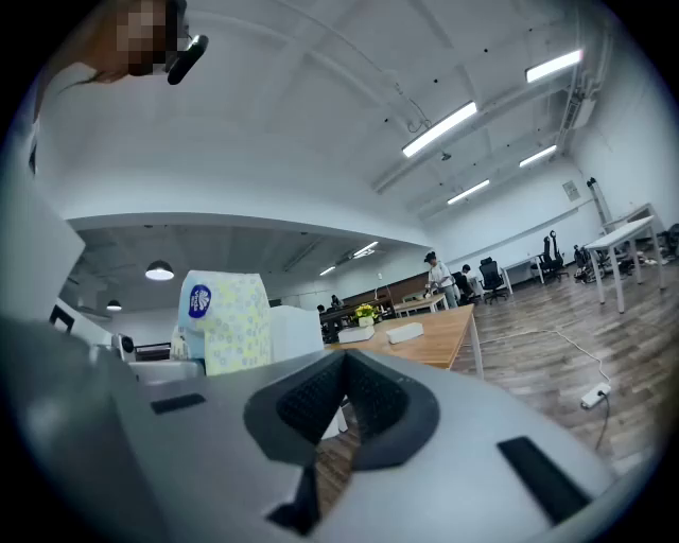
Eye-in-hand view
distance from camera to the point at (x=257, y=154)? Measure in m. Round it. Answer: 1.82 meters
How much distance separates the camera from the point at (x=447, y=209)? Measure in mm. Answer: 4885 millimeters
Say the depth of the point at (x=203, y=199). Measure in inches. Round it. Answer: 49 inches
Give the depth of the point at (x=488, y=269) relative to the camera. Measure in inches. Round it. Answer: 140 inches
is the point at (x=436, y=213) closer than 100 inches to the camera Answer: no
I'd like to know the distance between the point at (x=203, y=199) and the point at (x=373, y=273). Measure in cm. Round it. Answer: 597 centimeters
